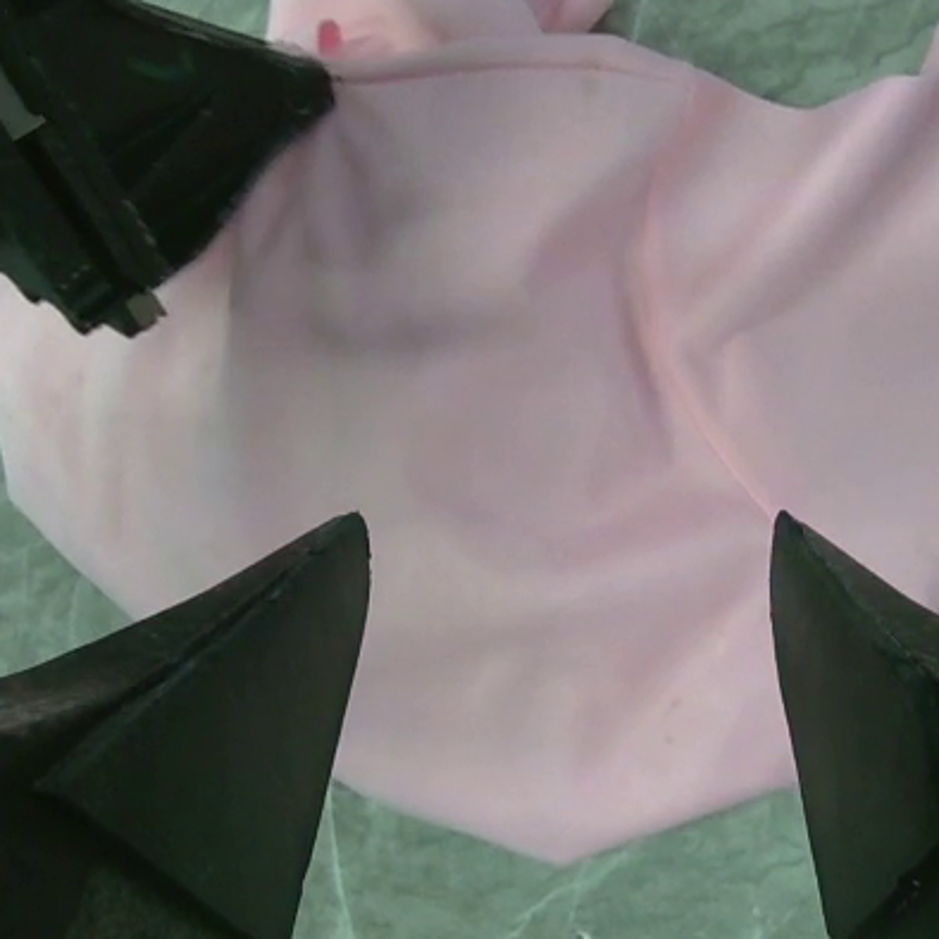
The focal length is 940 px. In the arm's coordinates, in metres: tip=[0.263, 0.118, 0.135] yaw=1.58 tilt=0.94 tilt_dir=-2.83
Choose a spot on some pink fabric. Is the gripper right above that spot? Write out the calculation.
Pink fabric: at (575, 308)
Going straight down, the gripper lands at: (756, 492)
Offset right in the picture ≈ -0.044 m
Offset up in the picture ≈ 0.051 m
Picture right, in the arm's axes = (cos(yaw), sin(yaw)) = (cos(1.58), sin(1.58)) = (-0.009, 1.000)
Picture up, in the arm's axes = (-sin(yaw), cos(yaw)) = (-1.000, -0.009)
Move = offset right × picture right + offset up × picture up = -0.044 × (-0.009, 1.000) + 0.051 × (-1.000, -0.009) = (-0.051, -0.044) m
New position = tip + move = (0.263, 0.118) + (-0.051, -0.044) = (0.212, 0.074) m
Distance to move = √((-0.051)² + (-0.044)²) = 0.067 m
Lined up (within 0.02 m)? 0.067 ≥ 0.02, so no
